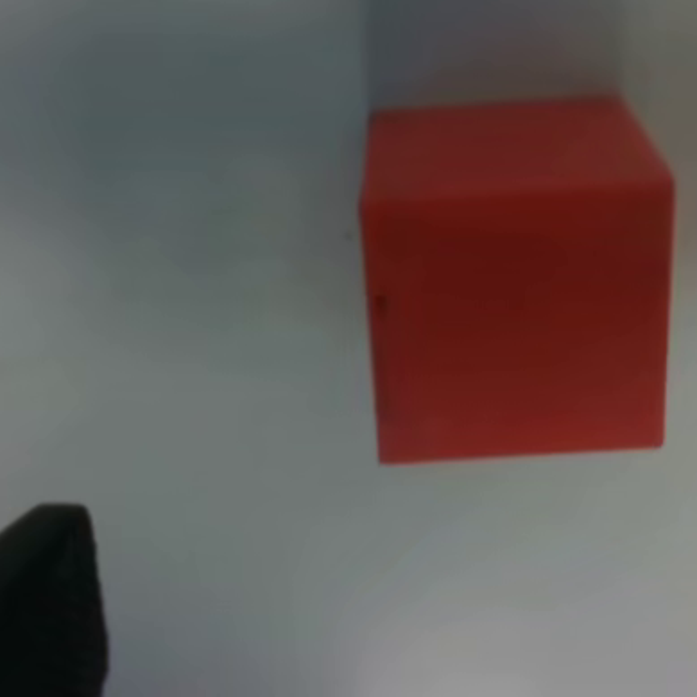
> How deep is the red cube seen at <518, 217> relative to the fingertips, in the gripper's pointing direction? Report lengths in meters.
0.031
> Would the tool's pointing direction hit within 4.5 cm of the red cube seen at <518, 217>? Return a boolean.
true
